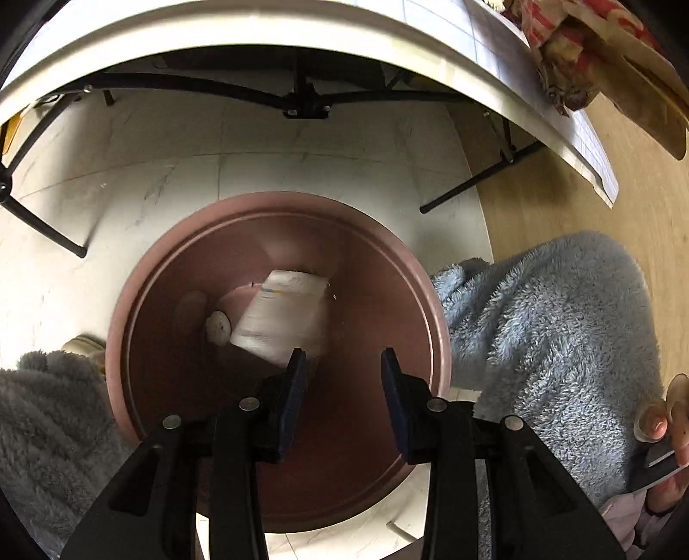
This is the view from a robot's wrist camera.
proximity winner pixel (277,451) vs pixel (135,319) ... Pixel (277,451).
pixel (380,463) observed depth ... 20 cm.
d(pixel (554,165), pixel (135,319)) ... 89 cm.
